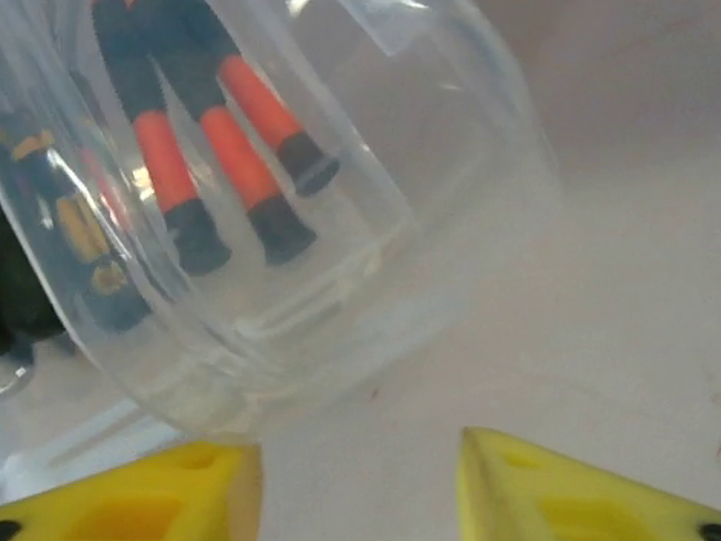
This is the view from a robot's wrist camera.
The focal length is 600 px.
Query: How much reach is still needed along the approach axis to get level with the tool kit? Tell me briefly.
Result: Along the tool axis, the tool kit sits beyond the tool tip by 15.6 cm.
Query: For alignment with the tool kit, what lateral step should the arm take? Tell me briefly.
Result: The left/right gap between the gripper fingers and the tool kit measures 10.5 cm left.
